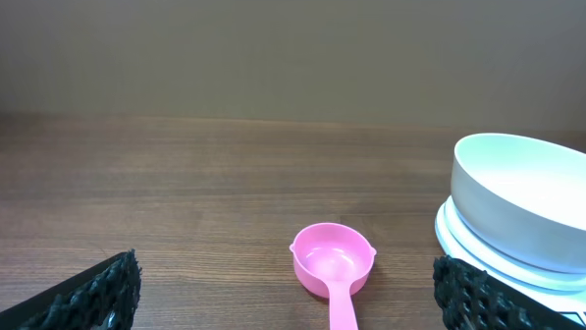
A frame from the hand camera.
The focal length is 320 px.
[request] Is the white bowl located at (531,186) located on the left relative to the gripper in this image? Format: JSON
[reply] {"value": false}
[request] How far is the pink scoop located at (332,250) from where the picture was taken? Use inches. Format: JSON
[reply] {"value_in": 12.5}
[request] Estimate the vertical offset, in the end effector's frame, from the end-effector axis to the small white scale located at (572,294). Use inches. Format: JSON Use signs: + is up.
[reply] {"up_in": -6.0}
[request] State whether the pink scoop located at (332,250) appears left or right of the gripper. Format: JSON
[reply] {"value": "right"}
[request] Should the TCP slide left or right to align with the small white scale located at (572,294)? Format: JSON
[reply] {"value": "right"}
